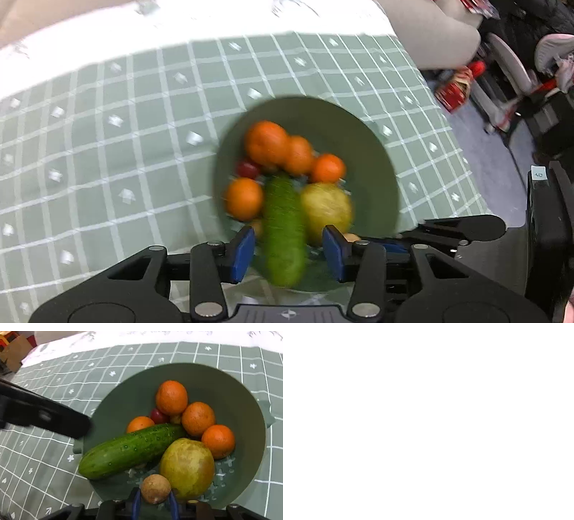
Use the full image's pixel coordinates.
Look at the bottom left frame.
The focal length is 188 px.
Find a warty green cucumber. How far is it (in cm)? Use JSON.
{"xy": [131, 450], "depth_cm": 18.5}
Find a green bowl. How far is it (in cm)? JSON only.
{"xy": [246, 400], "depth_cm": 18.7}
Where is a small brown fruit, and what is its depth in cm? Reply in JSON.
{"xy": [155, 488], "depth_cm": 13.8}
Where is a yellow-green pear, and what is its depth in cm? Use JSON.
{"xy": [187, 468], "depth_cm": 18.3}
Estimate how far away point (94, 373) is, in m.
0.399
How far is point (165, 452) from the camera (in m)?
0.206
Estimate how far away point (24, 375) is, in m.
0.556
